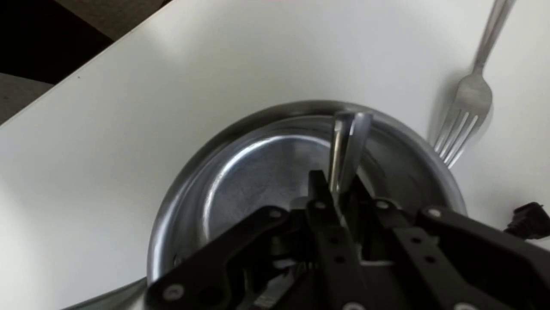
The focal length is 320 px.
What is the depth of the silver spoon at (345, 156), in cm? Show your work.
Real size ≈ 1.4 cm
Edge pixels: (330, 154), (360, 159)
Apparent size = √((360 - 330)² + (159 - 154)²) = 30 px
Depth = focal length · real size / apparent size = 320 · 1.4 / 30 = 14.9 cm
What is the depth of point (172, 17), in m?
0.21
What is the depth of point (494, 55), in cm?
23.7
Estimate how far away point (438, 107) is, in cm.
23.5
